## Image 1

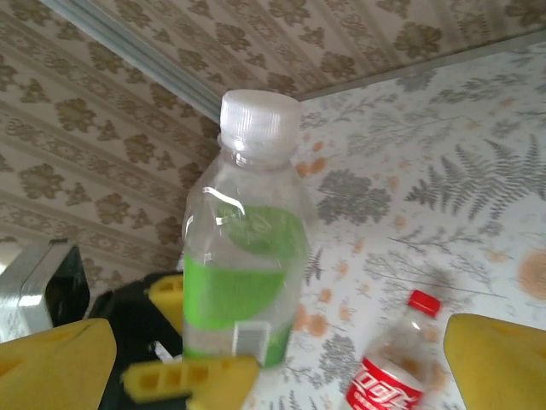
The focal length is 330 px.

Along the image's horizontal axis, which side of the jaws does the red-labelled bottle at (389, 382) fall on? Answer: right
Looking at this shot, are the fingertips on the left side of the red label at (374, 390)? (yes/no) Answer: yes
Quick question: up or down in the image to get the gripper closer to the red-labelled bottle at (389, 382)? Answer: down
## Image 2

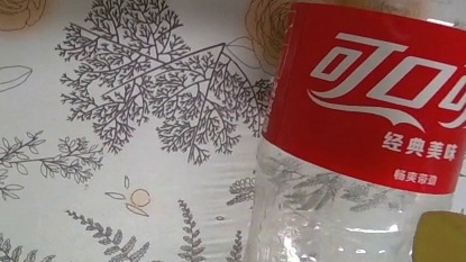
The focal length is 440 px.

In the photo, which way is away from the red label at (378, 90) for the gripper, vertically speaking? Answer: down
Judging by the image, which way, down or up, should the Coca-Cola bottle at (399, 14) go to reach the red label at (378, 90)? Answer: down
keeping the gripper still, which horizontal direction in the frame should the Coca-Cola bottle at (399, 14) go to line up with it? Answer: left
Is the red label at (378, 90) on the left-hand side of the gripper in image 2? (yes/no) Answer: no
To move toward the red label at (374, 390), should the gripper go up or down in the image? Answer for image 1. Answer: down
